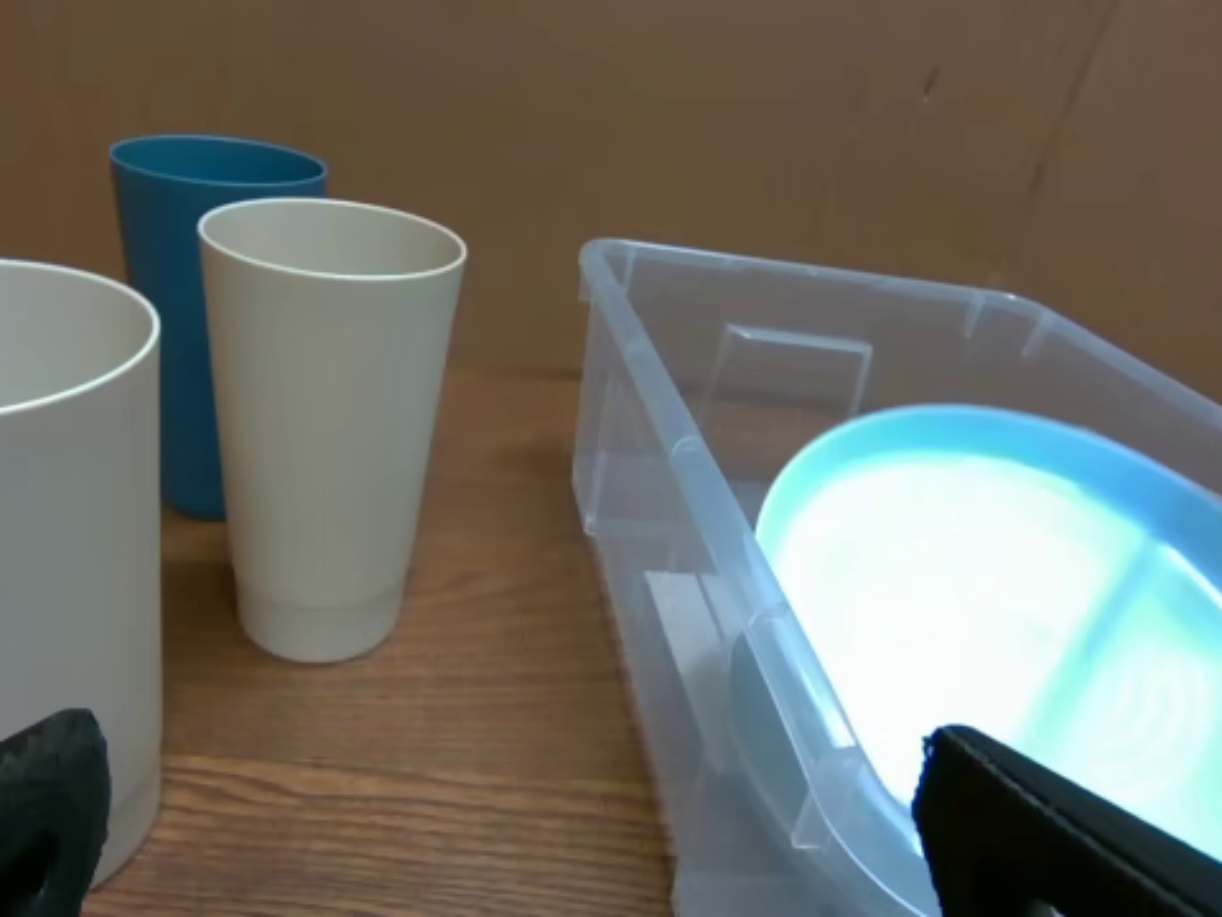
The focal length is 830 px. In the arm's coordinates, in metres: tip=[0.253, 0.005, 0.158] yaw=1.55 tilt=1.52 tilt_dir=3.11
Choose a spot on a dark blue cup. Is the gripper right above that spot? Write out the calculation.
Dark blue cup: at (156, 202)
Going straight down, the gripper lands: below the image
Gap right in the image ≈ -0.140 m
Gap up in the image ≈ 0.259 m
Image right, in the arm's axes = (cos(yaw), sin(yaw)) = (cos(1.55), sin(1.55)) = (0.021, 1.000)
Image up, in the arm's axes = (-sin(yaw), cos(yaw)) = (-1.000, 0.021)
Move = gap right · image right + gap up · image up = -0.140 · (0.021, 1.000) + 0.259 · (-1.000, 0.021) = (-0.262, -0.135) m
Goal = tip + move = (0.253, 0.005) + (-0.262, -0.135) = (-0.009, -0.130) m
Distance to move = √((-0.262)² + (-0.135)²) = 0.295 m
Lined up (within 0.02 m)? 0.295 ≥ 0.02, so no
